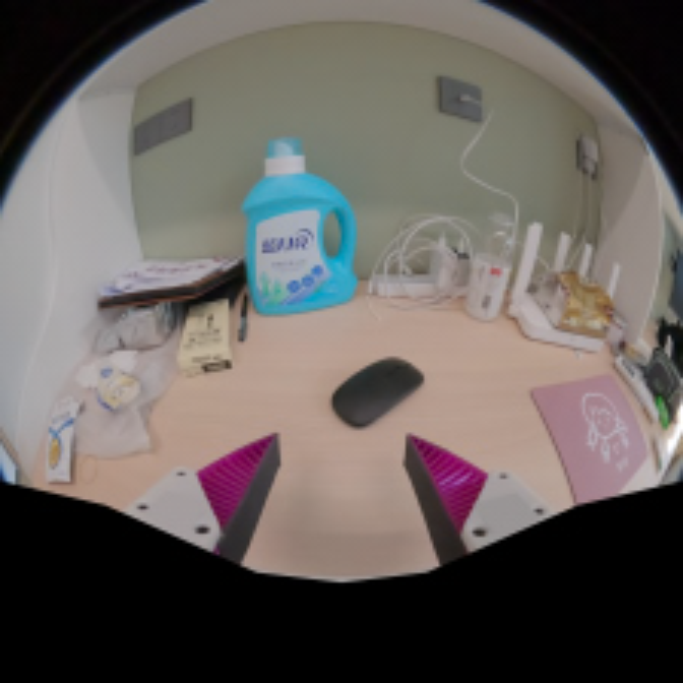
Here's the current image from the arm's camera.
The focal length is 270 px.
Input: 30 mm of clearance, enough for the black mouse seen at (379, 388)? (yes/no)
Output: no
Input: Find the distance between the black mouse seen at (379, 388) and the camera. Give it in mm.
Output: I'd say 273 mm.
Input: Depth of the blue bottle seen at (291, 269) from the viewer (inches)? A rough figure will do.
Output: I'd estimate 15 in.
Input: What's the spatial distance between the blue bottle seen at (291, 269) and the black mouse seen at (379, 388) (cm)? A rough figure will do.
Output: I get 22 cm.
